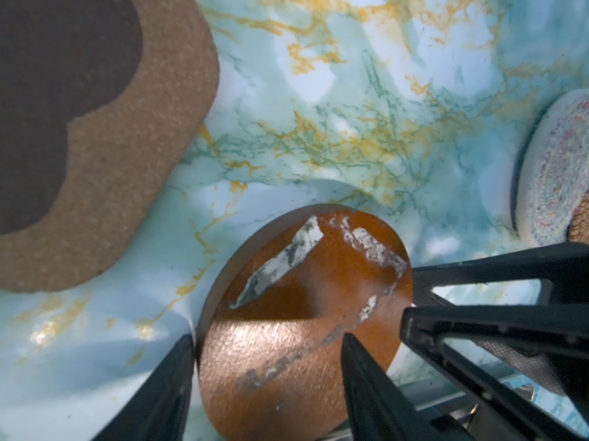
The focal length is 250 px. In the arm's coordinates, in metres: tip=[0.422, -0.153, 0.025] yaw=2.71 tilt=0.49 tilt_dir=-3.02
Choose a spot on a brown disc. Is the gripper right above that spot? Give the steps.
Brown disc: pixel (299, 305)
Going straight down, the gripper lands at: (263, 346)
Error right in the image ≈ 0.015 m
Error up in the image ≈ 0.012 m
Image right, in the arm's axes = (cos(yaw), sin(yaw)) = (cos(2.71), sin(2.71)) = (-0.908, 0.418)
Image up, in the arm's axes = (-sin(yaw), cos(yaw)) = (-0.418, -0.908)
Move = error right × image right + error up × image up = 0.015 × (-0.908, 0.418) + 0.012 × (-0.418, -0.908) = (-0.019, -0.005) m
Goal = tip + move = (0.422, -0.153) + (-0.019, -0.005) = (0.403, -0.158) m
Distance to move = √((-0.019)² + (-0.005)²) = 0.01965 m
Lined up (within 0.02 m)? 0.01965 < 0.02, so yes
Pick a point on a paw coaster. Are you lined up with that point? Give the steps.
Paw coaster: pixel (127, 172)
Going straight down, the gripper lands at: (263, 346)
Error right in the image ≈ -0.040 m
Error up in the image ≈ 0.063 m
Image right, in the arm's axes = (cos(yaw), sin(yaw)) = (cos(2.71), sin(2.71)) = (-0.908, 0.418)
Image up, in the arm's axes = (-sin(yaw), cos(yaw)) = (-0.418, -0.908)
Move = error right × image right + error up × image up = -0.040 × (-0.908, 0.418) + 0.063 × (-0.418, -0.908) = (0.010, -0.074) m
Goal = tip + move = (0.422, -0.153) + (0.010, -0.074) = (0.432, -0.227) m
Distance to move = √(0.010² + (-0.074)²) = 0.075 m
Lined up (within 0.02 m)? 0.075 ≥ 0.02, so no
